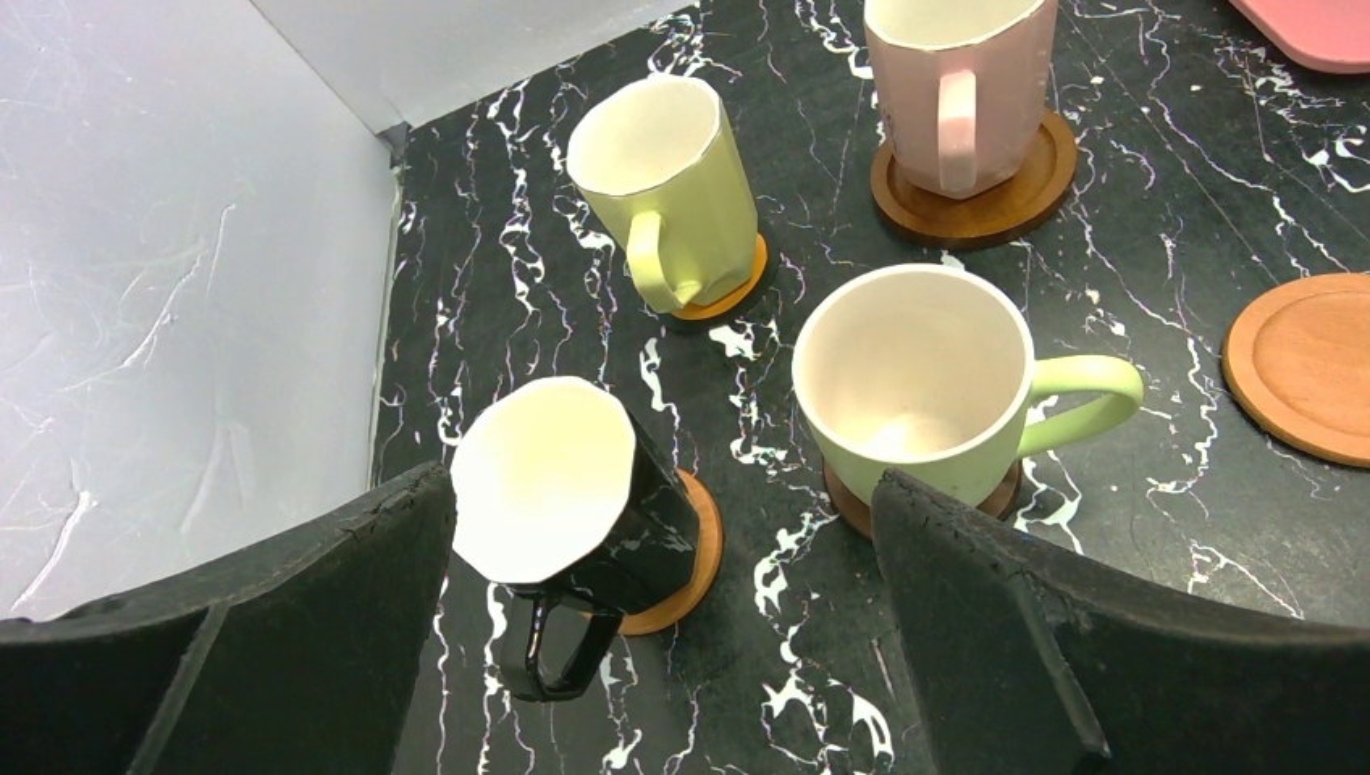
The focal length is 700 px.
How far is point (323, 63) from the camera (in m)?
0.62
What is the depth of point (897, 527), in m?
0.13
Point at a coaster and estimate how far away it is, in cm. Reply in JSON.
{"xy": [1296, 347], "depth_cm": 29.4}
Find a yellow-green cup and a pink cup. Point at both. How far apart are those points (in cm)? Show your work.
Yellow-green cup: pixel (653, 162), depth ≈ 35.2 cm
Pink cup: pixel (958, 52), depth ≈ 29.3 cm
Offset across the image ≈ 13.4 cm
Depth offset = 35.2 - 29.3 = 5.9 cm
Distance = √(offset across the image² + depth offset²) = √(13.4² + 5.9²) = 14.6 cm
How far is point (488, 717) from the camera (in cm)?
35.3
